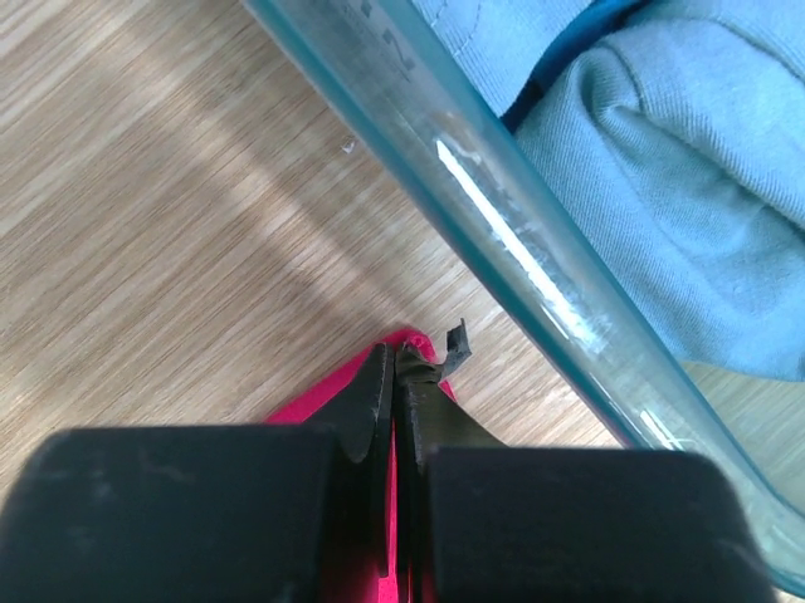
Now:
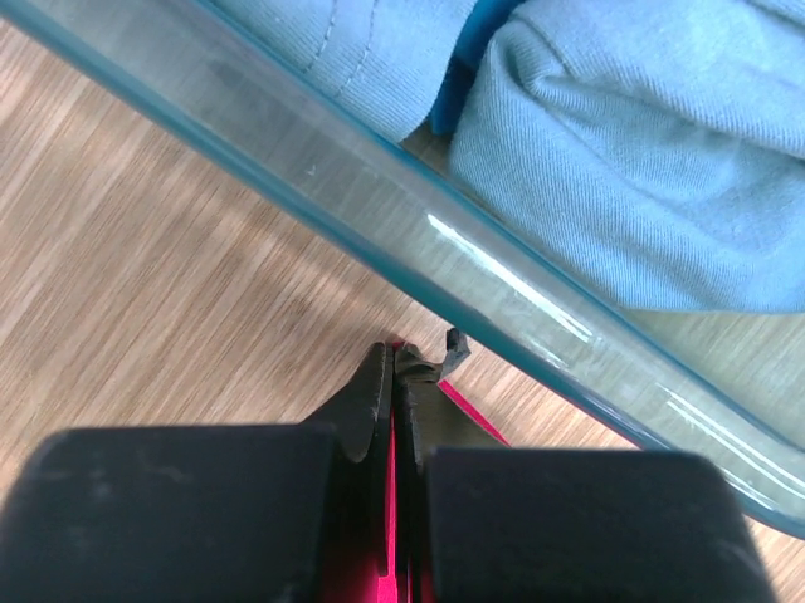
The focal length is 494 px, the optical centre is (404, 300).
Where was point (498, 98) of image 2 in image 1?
[565, 116]
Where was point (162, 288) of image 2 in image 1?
[172, 229]
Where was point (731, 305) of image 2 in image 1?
[714, 359]
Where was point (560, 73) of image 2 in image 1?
[634, 106]
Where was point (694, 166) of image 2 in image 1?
[716, 223]
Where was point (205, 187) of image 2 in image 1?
[240, 139]
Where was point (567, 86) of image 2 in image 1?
[632, 120]
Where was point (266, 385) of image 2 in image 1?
[254, 350]
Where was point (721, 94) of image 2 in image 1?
[768, 160]
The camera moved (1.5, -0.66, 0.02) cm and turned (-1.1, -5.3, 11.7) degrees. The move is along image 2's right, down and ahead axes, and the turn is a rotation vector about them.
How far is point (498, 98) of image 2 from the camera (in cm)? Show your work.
Same point in image 1: (565, 116)
Lens distortion: small
With the camera's turn undone = (565, 116) rotated by (1.1, 5.3, -11.7) degrees = (574, 64)
Disparity in x = 574 - 498 = 76 px
Pixels from centre = 574 - 404 = 170 px
Depth = (focal length * move right - pixels from centre * move ahead) / disparity = (494 * 1.5 - 170 * 0.02) / 76 = (741 - 3.4) / 76 = 737.6 / 76 = 9.7 cm
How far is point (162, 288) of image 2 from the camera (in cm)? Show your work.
Same point in image 1: (172, 229)
Lens distortion: small
With the camera's turn undone = (172, 229) rotated by (1.1, 5.3, -11.7) degrees = (215, 265)
Disparity in x = 215 - 162 = 53 px
Pixels from centre = 215 - 404 = -189 px
Depth = (focal length * move right - pixels from centre * move ahead) / disparity = (494 * 1.5 - (-189) * 0.02) / 53 = (741 - (-3.78)) / 53 = 744.78 / 53 = 14.1 cm
